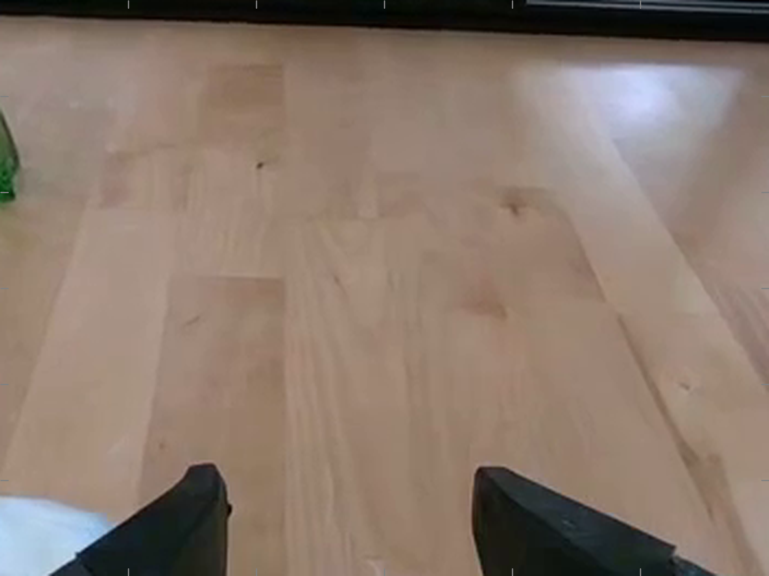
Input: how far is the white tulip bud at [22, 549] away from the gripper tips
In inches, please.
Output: 3.4 in
